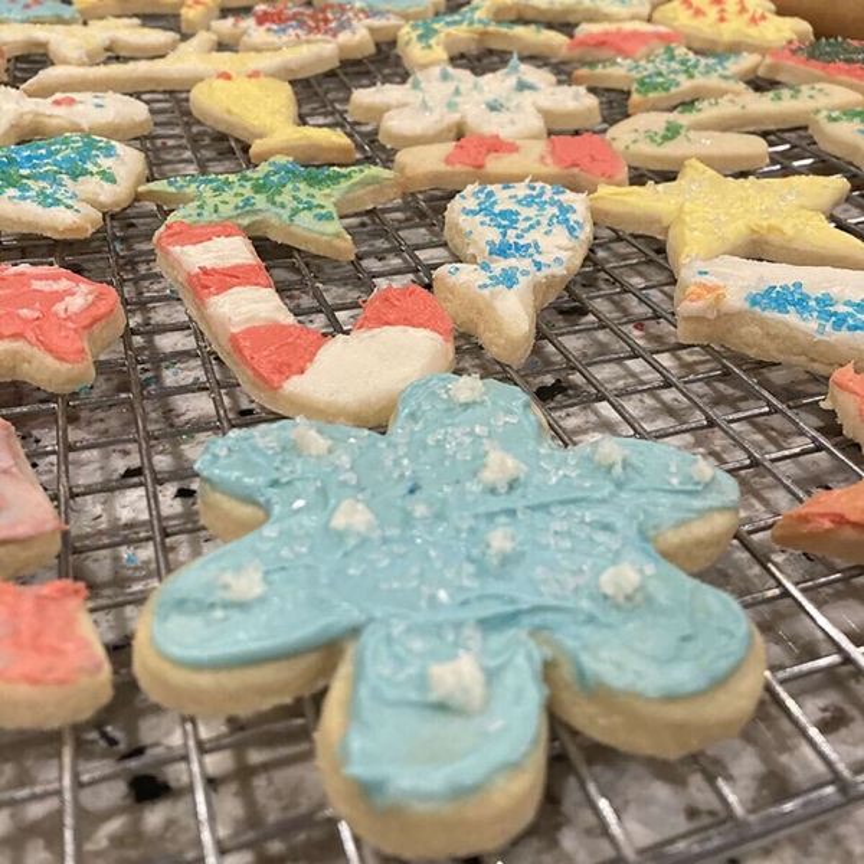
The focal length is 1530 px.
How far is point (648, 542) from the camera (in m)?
0.221
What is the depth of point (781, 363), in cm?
27.6
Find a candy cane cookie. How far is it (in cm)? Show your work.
Position in the image: (294, 346)
Edges: (159, 262), (447, 369)
Apparent size = √((447 − 159)² + (369 − 262)²) = 307 px
Physical size ≈ 5.3 cm
Distance from the camera = focal length × physical size ÷ apparent size = 1530 × 5.3 ÷ 307 = 26.4 cm
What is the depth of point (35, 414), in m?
0.265
